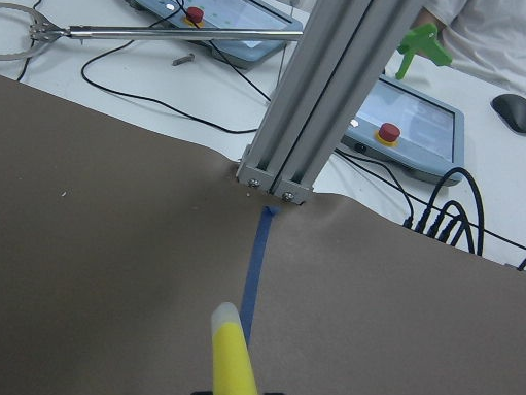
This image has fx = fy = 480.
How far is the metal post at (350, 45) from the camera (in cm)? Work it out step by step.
True span ≈ 6.3 cm
Edge pixels: (307, 21), (384, 64)
Span in pixels = √((384 - 307)² + (64 - 21)²) = 88 px
Depth = focal length · true span / span in pixels = 480 · 6.3 / 88 = 34.4 cm
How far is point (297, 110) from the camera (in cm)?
37.8
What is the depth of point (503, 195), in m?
0.737
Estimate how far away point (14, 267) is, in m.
0.319
